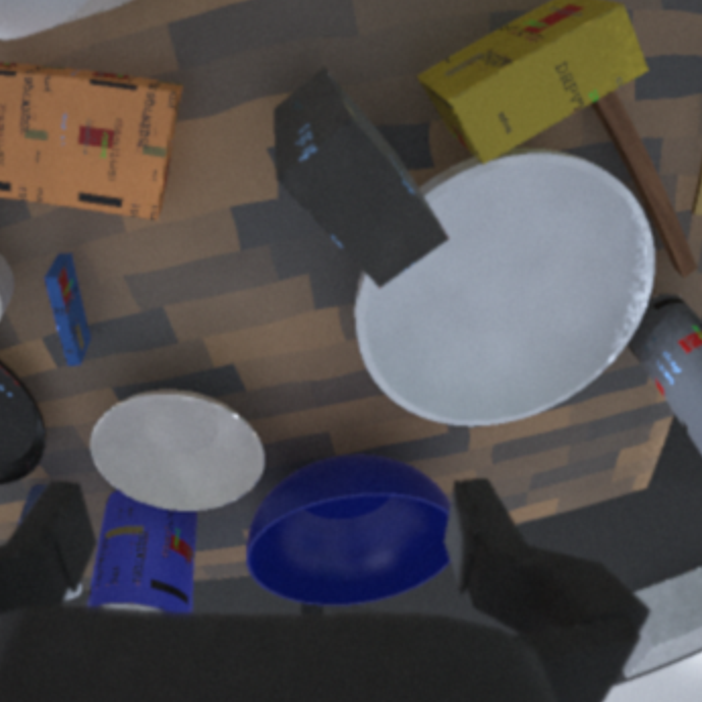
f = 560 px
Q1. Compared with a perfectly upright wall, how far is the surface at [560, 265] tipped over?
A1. 70°

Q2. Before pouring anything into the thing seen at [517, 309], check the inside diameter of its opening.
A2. 16.0 centimetres

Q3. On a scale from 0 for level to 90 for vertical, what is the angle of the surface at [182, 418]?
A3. 0°

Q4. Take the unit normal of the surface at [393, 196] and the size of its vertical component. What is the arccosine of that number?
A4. 0°

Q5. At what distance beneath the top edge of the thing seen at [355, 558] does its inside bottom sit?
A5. 6.0 centimetres

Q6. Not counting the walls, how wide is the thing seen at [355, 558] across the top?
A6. 14.7 centimetres

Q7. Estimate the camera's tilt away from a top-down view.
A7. 39°

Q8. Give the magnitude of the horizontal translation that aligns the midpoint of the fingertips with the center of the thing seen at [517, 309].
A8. 13.8 centimetres

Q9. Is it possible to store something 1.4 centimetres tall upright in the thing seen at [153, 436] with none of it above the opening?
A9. yes

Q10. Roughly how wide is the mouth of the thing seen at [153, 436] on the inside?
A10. 10.9 centimetres

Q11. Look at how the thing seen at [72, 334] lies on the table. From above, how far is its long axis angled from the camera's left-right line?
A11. 86°

